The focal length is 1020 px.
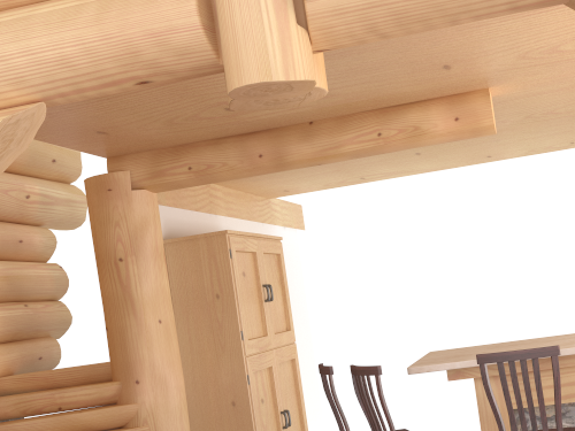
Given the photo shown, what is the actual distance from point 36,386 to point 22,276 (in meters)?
1.08

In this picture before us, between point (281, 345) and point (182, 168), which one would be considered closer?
point (182, 168)

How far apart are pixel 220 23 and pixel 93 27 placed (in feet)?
1.88

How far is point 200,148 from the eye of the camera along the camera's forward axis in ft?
25.8

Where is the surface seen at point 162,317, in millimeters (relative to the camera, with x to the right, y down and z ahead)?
(-984, 809, 8025)

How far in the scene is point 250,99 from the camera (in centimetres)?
446

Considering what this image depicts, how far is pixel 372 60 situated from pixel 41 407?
3.82 m

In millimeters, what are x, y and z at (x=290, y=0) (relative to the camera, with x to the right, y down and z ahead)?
(13, -876, 4270)

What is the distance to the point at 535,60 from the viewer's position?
262 inches

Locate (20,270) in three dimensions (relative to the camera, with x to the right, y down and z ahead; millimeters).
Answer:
(-2278, 475, 8734)

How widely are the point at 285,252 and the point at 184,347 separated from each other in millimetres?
4409

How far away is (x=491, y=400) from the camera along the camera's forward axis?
4.95 metres

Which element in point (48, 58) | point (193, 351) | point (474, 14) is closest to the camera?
point (474, 14)

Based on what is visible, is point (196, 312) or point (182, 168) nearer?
point (182, 168)

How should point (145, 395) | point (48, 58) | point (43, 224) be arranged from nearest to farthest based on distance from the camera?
1. point (48, 58)
2. point (145, 395)
3. point (43, 224)

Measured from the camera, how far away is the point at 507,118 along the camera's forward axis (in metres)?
8.91

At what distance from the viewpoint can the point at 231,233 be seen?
874 centimetres

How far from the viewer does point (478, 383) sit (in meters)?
5.62

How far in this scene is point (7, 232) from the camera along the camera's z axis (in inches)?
342

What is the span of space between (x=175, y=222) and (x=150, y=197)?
1.14 meters

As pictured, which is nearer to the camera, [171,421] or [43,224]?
[171,421]

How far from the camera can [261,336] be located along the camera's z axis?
365 inches

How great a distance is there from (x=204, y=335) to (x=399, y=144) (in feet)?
7.96
